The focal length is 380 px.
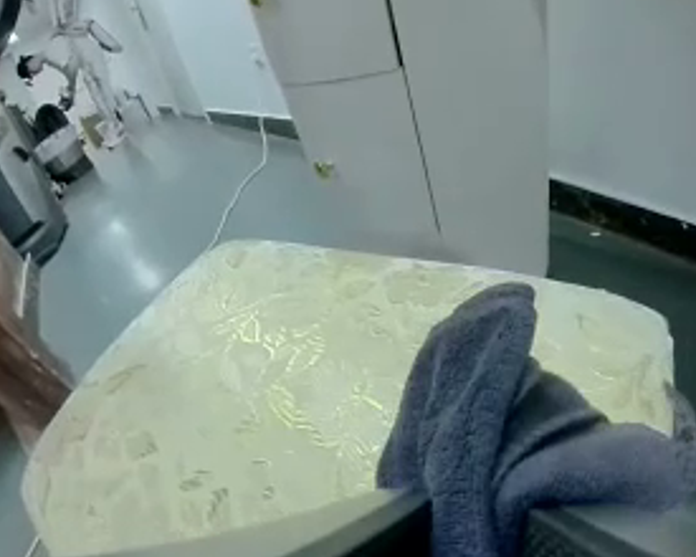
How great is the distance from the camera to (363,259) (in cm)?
24.1

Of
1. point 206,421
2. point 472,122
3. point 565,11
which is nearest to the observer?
point 206,421

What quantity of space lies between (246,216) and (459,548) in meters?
1.400

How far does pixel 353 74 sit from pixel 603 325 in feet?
1.247

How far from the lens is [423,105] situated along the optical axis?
0.416 meters

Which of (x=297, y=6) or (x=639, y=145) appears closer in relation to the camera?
(x=297, y=6)

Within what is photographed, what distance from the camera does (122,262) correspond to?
58.56 inches

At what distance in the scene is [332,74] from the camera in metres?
0.422

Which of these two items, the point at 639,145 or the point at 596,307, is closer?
the point at 596,307

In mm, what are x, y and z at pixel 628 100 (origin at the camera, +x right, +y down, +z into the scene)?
(504, -358, 562)

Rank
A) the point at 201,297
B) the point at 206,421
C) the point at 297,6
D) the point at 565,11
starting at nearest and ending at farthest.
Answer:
1. the point at 206,421
2. the point at 201,297
3. the point at 297,6
4. the point at 565,11

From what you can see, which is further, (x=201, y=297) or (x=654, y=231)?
(x=654, y=231)

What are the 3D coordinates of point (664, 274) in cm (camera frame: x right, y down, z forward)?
(65.0, -1.8, 62.0)

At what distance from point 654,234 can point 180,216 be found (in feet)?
5.392

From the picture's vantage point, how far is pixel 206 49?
2.097 m

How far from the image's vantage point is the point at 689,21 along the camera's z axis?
395mm

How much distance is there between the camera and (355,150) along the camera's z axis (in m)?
0.482

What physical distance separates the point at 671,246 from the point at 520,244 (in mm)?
419

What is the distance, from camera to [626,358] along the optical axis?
13.0cm

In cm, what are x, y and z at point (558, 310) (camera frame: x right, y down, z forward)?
(9.7, 1.4, 16.0)

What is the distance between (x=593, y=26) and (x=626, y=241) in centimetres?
47.6

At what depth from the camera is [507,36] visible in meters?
0.380

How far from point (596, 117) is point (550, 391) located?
79.1 cm
